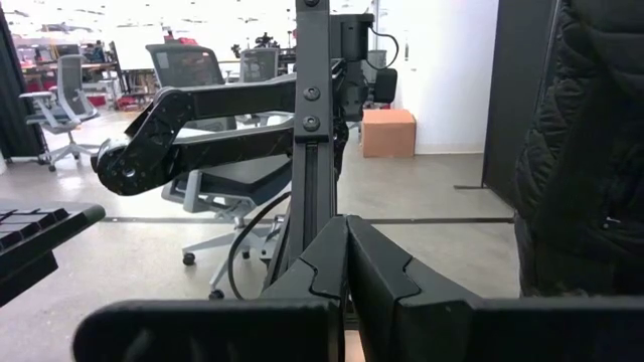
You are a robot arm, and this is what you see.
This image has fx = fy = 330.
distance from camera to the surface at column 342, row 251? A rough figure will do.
About 0.08 metres

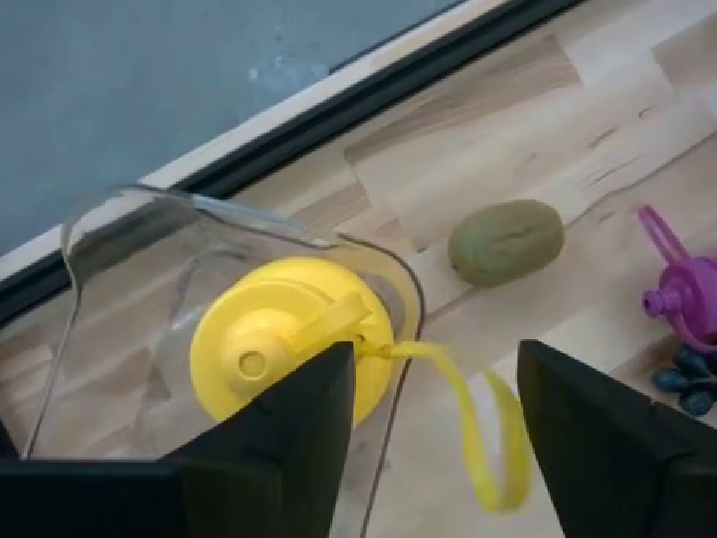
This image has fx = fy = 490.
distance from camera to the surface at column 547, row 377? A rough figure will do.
About 0.09 metres

